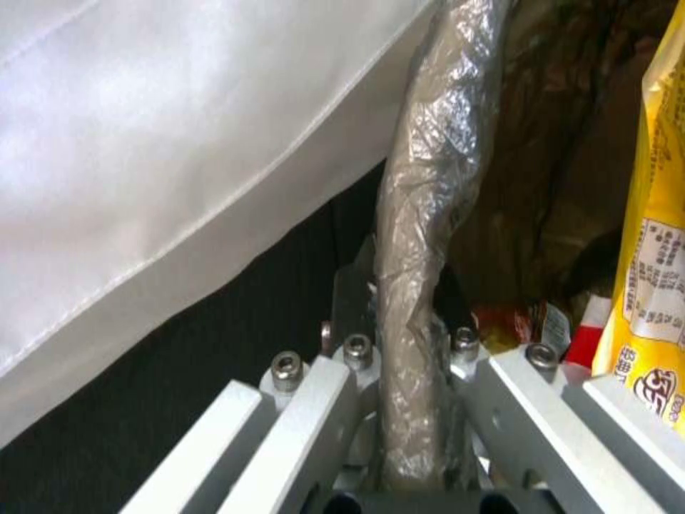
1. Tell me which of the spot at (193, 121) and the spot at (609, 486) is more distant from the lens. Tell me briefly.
The spot at (193, 121).
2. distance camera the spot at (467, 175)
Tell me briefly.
0.088 m or so.
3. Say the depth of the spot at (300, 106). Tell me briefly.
Approximately 0.097 m.
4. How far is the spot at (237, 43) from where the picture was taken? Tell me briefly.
The camera is 0.076 m from the spot at (237, 43).
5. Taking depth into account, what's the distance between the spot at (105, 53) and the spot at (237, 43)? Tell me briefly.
The distance is about 0.025 m.
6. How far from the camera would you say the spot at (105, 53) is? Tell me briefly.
Its depth is about 0.064 m.
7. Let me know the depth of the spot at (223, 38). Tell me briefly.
Close to 0.073 m.
